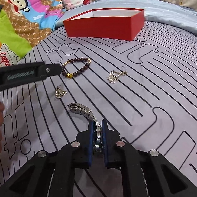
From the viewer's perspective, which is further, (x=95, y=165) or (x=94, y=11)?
(x=94, y=11)

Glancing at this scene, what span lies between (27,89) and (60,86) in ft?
0.29

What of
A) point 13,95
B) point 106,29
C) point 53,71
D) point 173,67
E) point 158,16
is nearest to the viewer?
point 53,71

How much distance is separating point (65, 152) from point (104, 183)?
0.214ft

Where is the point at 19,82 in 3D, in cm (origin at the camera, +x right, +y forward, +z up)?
(-7.1, 7.8, 1.4)

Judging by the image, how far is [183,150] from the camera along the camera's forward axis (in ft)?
0.29

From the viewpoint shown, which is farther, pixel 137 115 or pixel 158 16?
pixel 158 16

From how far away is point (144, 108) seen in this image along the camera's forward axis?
133mm

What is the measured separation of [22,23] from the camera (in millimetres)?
351

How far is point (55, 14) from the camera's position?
1.615ft

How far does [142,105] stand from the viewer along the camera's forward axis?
0.14m

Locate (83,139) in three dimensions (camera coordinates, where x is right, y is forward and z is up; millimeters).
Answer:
(-12, 81, -32)

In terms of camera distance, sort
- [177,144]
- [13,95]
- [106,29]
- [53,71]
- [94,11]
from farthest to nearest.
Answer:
[94,11], [106,29], [13,95], [53,71], [177,144]

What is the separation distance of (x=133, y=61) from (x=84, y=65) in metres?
0.10

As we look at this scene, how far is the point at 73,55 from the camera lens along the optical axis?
0.24 m

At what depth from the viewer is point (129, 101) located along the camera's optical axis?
14.3cm

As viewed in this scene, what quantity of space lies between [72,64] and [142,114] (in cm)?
17.0

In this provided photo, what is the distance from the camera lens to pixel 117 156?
65 mm

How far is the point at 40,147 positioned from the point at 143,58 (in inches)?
9.19

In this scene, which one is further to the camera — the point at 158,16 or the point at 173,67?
the point at 158,16

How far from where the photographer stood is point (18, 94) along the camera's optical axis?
0.657 ft

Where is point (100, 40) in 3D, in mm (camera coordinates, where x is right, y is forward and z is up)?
(5, 263, 157)

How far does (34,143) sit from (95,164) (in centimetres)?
9.1
